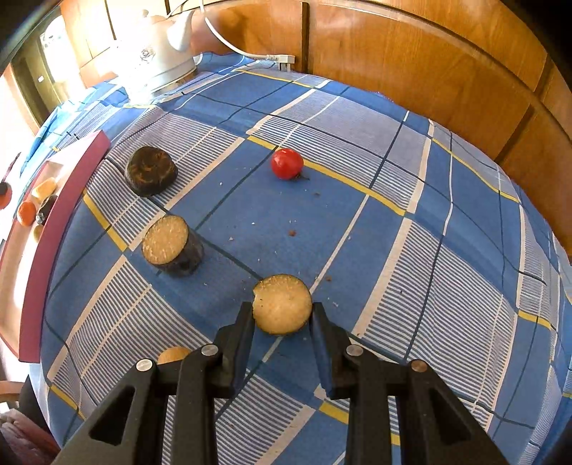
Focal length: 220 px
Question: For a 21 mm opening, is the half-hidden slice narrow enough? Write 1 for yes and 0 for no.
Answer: 0

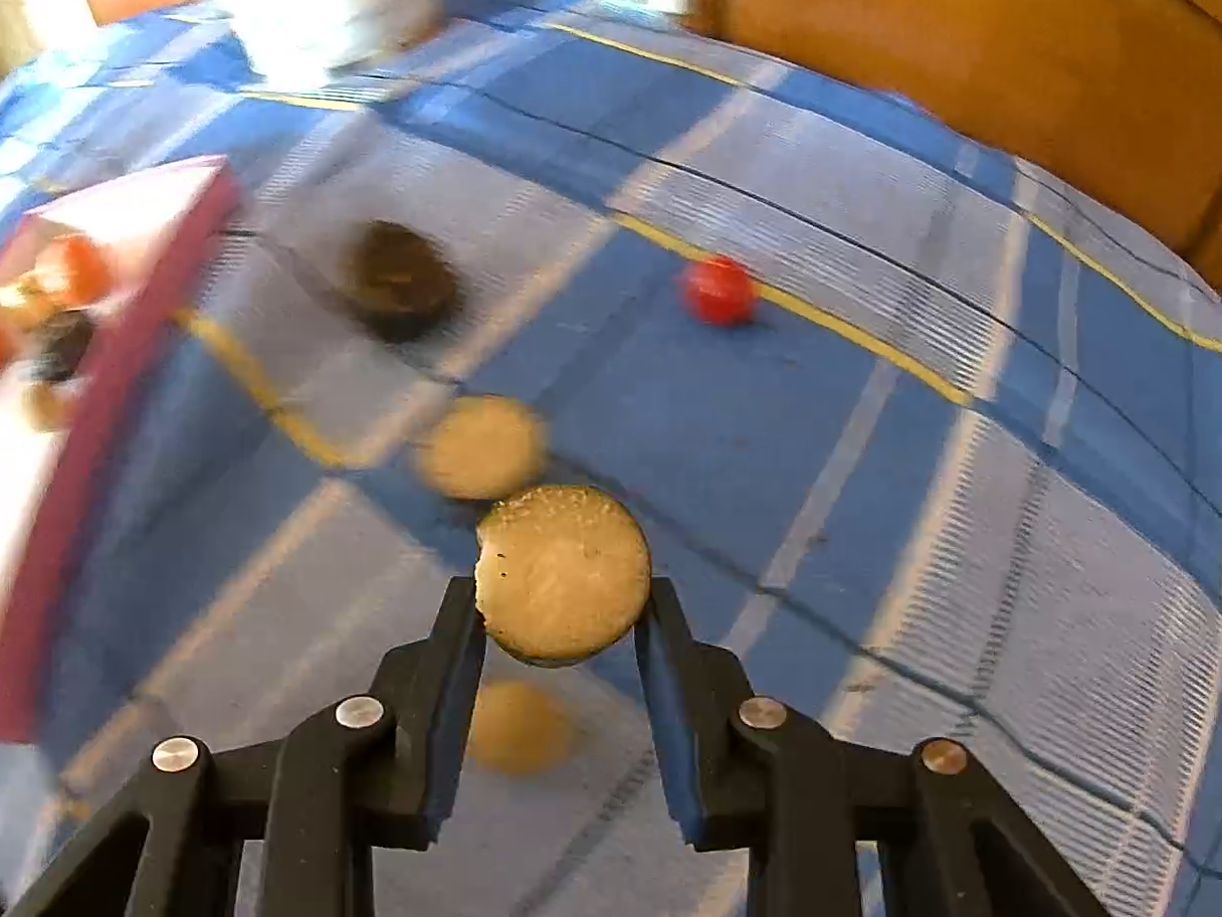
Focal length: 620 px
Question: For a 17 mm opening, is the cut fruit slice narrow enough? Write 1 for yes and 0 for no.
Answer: 0

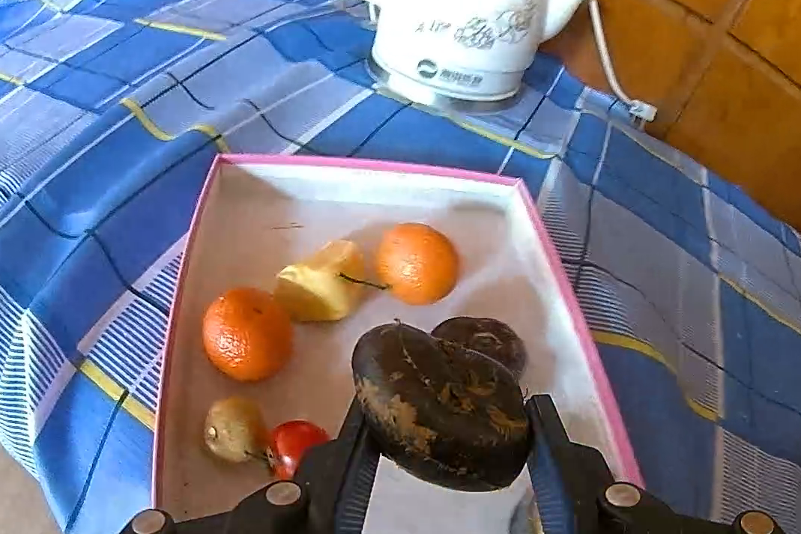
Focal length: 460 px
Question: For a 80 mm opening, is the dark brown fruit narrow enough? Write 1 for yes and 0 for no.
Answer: 1

